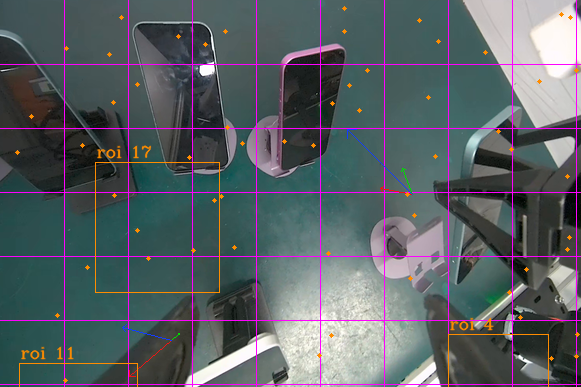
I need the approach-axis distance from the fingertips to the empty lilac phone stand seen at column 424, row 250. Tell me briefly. That'd be 18.1 centimetres.
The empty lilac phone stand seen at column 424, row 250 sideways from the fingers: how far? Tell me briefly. From here, 14.2 centimetres right.
